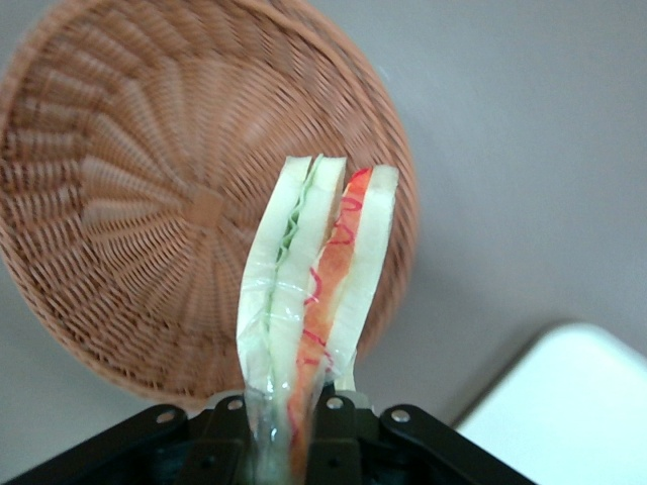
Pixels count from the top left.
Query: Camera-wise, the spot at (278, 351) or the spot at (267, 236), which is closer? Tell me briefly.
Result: The spot at (278, 351) is nearer the lens.
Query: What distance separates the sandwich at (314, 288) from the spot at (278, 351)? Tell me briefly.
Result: 2.4 cm or so.
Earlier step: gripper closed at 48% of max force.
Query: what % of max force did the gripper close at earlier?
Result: 48%
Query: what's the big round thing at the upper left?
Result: a wicker basket
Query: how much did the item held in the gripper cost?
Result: can't tell from the photo
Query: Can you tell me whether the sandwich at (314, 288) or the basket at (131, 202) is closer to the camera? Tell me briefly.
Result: The sandwich sits closer.
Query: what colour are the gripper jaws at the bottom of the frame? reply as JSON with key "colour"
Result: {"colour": "black"}
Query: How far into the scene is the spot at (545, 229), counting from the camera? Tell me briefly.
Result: That's 28.3 cm.
